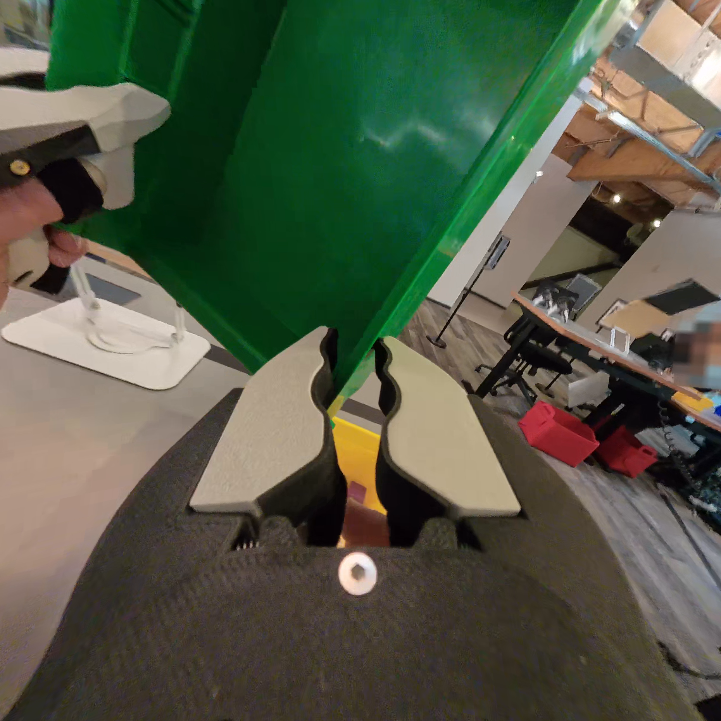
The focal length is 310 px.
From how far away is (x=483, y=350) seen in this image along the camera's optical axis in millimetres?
4048

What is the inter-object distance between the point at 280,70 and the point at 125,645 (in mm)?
276

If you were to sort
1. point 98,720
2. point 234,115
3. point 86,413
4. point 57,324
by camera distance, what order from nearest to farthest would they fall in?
point 98,720 < point 234,115 < point 86,413 < point 57,324

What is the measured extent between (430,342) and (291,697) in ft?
11.310

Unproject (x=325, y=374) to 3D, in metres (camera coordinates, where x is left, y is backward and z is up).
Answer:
(0.011, -0.102, -0.005)

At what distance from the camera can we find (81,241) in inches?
7.96

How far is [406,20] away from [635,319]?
264.3 centimetres

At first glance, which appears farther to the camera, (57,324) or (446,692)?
(57,324)

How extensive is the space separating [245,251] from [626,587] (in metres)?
0.247

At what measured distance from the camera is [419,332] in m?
3.492

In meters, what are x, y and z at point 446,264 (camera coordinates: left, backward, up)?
(-0.036, -0.131, 0.040)

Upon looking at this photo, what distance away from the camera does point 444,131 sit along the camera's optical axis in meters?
0.163

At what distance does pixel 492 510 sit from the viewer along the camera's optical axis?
2.49 inches

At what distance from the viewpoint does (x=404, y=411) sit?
8.6cm

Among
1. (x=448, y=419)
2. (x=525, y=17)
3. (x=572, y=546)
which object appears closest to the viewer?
(x=572, y=546)

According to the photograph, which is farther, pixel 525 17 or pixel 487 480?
pixel 525 17

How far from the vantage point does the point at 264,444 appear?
7.5 cm

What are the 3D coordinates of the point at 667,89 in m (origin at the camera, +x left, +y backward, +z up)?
(-2.449, -2.522, 2.158)

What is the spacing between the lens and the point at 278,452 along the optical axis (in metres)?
0.073

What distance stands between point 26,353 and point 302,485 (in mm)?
541

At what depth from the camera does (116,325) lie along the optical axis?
0.501 metres

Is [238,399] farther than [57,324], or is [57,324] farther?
[57,324]

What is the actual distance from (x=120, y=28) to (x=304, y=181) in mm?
109
